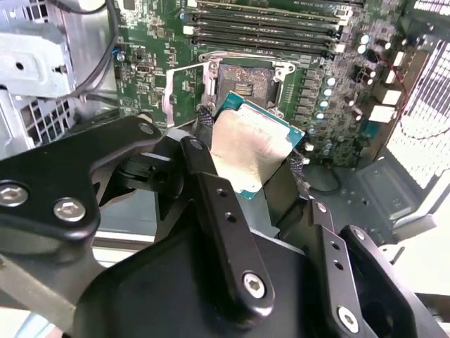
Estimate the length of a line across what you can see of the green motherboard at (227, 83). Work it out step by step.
Actual size: about 27.6 cm
Opposite edges: (117, 83), (372, 83)
Apparent size = 372 - 117 = 255 px
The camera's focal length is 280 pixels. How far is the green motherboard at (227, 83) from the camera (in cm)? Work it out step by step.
Distance = focal length * actual size / apparent size = 280 * 27.6 / 255 = 30.3 cm
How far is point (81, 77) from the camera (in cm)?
32.2
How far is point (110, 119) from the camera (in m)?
0.35
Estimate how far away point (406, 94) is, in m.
0.28
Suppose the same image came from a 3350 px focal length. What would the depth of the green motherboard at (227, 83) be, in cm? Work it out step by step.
Distance = focal length * actual size / apparent size = 3350 * 27.6 / 255 = 362.6 cm
